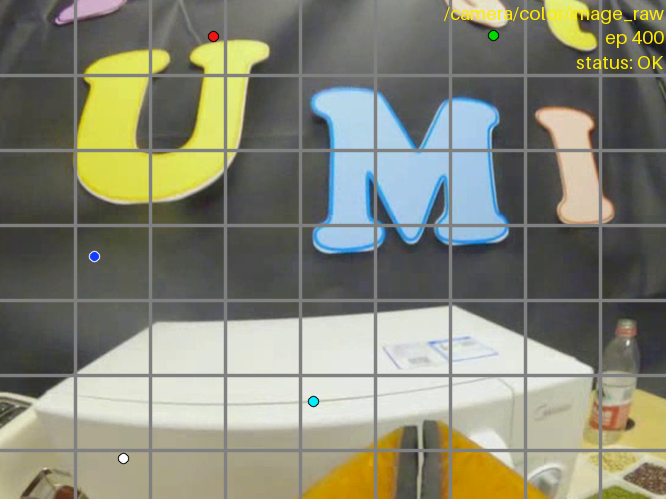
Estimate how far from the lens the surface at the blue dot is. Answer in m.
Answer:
0.532
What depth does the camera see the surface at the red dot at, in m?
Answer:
0.593
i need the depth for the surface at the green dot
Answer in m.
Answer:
0.701
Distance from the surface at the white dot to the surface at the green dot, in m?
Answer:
1.008
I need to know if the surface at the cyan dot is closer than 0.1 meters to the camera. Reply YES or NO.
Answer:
NO.
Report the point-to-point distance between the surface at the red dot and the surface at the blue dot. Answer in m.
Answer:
0.476
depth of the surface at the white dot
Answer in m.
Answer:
0.202
